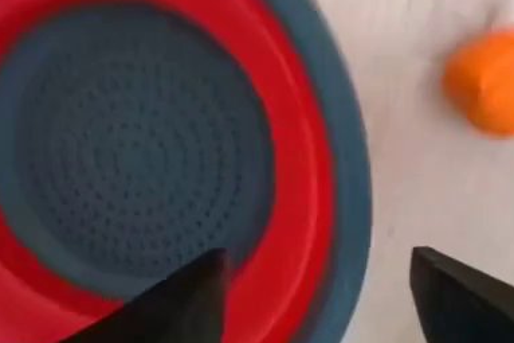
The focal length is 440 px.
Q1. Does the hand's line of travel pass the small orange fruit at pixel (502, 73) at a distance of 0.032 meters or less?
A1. No.

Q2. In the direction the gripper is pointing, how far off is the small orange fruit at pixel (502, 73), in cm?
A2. 5.5 centimeters.

